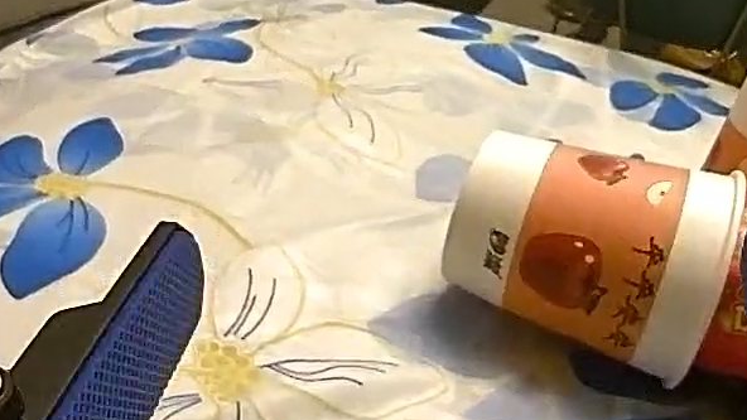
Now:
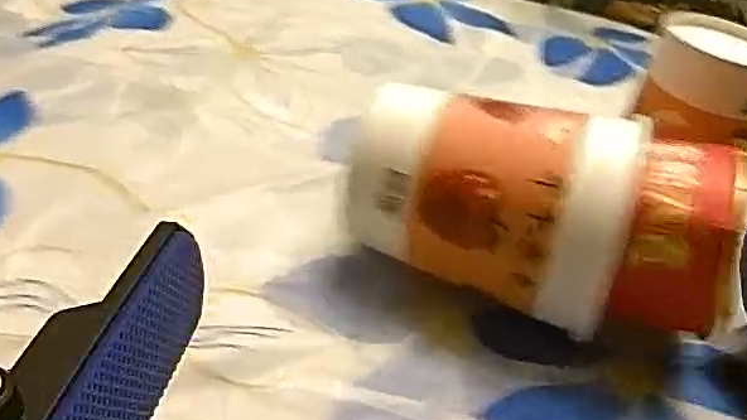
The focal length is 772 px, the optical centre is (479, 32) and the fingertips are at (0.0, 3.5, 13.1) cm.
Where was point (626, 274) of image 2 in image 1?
[724, 319]
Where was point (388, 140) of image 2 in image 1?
[499, 195]
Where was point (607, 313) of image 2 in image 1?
[698, 362]
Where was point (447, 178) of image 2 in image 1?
[550, 237]
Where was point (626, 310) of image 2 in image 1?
[717, 360]
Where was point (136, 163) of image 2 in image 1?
[234, 196]
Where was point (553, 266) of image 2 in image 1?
[650, 323]
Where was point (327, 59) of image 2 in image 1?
[409, 98]
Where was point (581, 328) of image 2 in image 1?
[673, 376]
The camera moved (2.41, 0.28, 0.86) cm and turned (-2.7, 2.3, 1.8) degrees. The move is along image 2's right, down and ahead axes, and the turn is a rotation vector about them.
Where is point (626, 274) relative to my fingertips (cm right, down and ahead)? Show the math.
Match in image 1: (724, 319)
Lens distortion: too large to triangulate
Depth ≈ 19.3 cm
Right of the camera ≈ 3.9 cm
Down from the camera ≈ 6.4 cm
From the fingertips = (right, down, depth) - fingertips = (3.9, 6.4, 19.3) - (0.0, 3.5, 13.1) = (3.9, 2.9, 6.2) cm
Is that point where the fingertips would close? no
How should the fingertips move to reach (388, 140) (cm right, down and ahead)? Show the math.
Match in image 1: (499, 195)
Lens distortion: small
Without the rotation = (499, 195) rotated by (2.7, -2.3, -1.8) degrees = (472, 157)
Parallax in x = 472 - 388 = 84 px
Pixels from centre = 472 - 479 = -7 px
Depth = (focal length * move right - pixels from centre * move ahead) / parallax = (772 * 2.41 - (-7) * 0.86) / 84 = (1860.52 - (-6.02)) / 84 = 1866.54 / 84 = 22.2 cm
Right of the camera = (x - centre x) * depth / focal length = (388 - 479) * 22.2 / 772 = -2.6 cm
Down from the camera = (y - centre y) * depth / focal length = (140 - 32) * 22.2 / 772 = 3.1 cm
From the fingertips = (right, down, depth) - fingertips = (-2.6, 3.1, 22.2) - (0.0, 3.5, 13.1) = (-2.6, -0.4, 9.1) cm
Is that point where the fingertips would close? no
